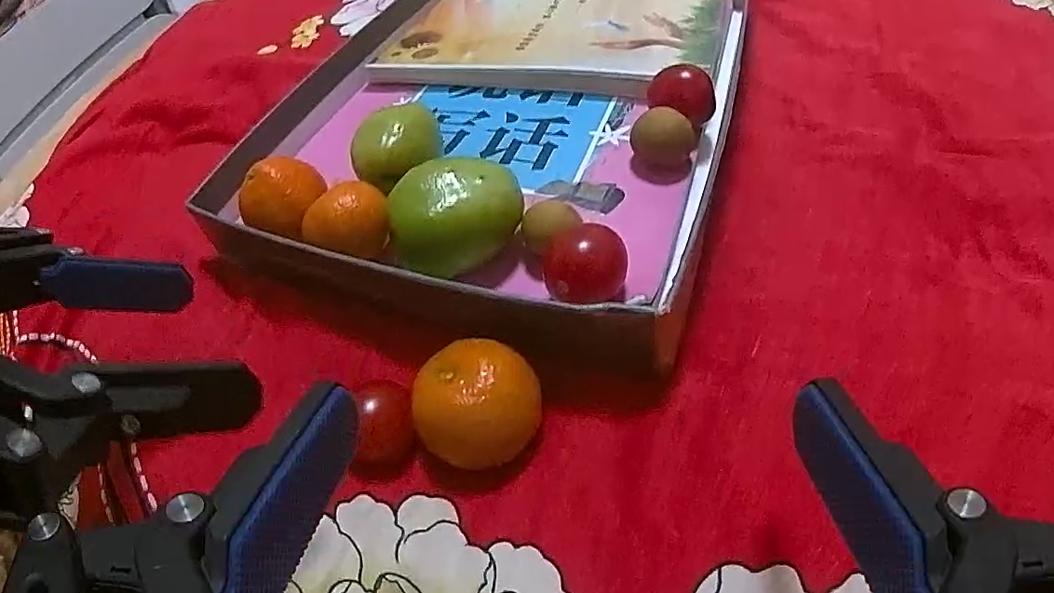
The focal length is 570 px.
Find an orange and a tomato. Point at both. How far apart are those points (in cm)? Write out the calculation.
Orange: pixel (474, 402), depth ~ 15.9 cm
Tomato: pixel (583, 260), depth ~ 18.4 cm
Difference in the image plane ~ 5.1 cm
Depth difference = 18.4 - 15.9 = 2.5 cm
Straight-line distance = sqrt(difference in the image plane**2 + depth difference**2) = sqrt(5.1**2 + 2.5**2) = 5.7 cm
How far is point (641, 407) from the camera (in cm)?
17.3
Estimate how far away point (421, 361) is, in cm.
19.6
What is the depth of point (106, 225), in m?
0.274
